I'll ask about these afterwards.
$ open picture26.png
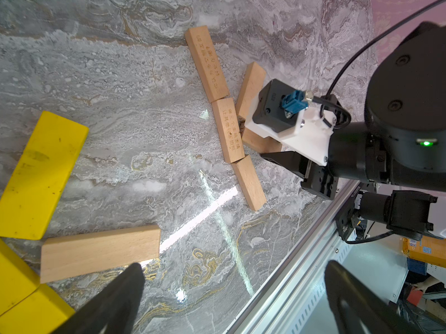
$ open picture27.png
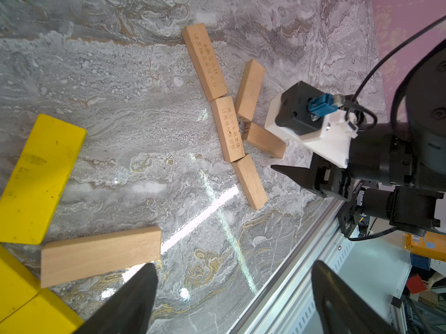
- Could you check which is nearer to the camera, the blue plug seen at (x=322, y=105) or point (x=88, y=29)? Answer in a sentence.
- The nearer to the camera, of the blue plug seen at (x=322, y=105) and point (x=88, y=29), is the blue plug seen at (x=322, y=105).
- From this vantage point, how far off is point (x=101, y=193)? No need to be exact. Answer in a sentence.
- Measured from the camera, point (x=101, y=193) is 18 cm away.
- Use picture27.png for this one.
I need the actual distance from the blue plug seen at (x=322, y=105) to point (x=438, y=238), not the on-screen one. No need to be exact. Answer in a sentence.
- Measured point to point, the blue plug seen at (x=322, y=105) and point (x=438, y=238) are 86 cm apart.
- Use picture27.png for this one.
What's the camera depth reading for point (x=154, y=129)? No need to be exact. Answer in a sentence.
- Measured from the camera, point (x=154, y=129) is 20 cm away.
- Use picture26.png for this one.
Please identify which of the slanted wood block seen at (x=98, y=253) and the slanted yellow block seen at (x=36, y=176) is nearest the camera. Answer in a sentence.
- Between the slanted wood block seen at (x=98, y=253) and the slanted yellow block seen at (x=36, y=176), the lens is nearest to the slanted yellow block.
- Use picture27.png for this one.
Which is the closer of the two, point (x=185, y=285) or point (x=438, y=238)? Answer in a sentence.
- Point (x=185, y=285) and point (x=438, y=238) differ in depth, and the closer of them is point (x=185, y=285).
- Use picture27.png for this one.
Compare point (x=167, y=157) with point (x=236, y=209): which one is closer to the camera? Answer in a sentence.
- Out of point (x=167, y=157) and point (x=236, y=209), closest to the camera is point (x=167, y=157).
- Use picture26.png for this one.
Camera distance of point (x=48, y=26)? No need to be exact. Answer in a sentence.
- The photo places point (x=48, y=26) at a depth of 16 cm.
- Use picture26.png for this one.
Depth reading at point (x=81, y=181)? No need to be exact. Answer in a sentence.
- Seen from the camera, point (x=81, y=181) lies at a depth of 18 cm.
